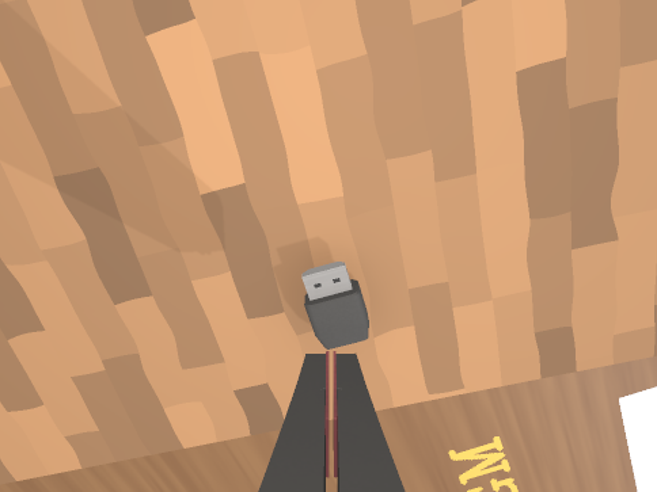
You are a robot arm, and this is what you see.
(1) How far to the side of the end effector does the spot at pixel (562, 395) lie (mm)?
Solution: right: 88 mm
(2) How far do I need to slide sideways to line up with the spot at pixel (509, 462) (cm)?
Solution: right: 7 cm
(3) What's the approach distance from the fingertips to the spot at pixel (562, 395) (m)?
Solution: 0.04 m
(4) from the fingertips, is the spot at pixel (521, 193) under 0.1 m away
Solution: yes
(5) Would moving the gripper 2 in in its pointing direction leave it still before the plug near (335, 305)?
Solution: no
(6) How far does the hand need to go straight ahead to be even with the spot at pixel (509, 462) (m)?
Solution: 0.04 m
